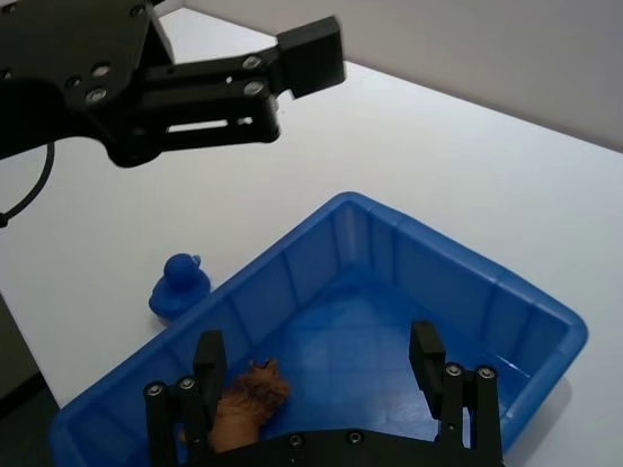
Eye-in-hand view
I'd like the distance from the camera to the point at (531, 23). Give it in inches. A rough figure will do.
17 inches
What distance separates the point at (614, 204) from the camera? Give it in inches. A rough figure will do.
15 inches
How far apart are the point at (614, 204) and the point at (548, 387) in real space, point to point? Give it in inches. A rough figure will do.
9 inches
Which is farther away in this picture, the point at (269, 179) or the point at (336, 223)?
the point at (269, 179)
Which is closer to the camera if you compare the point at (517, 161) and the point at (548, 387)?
the point at (548, 387)
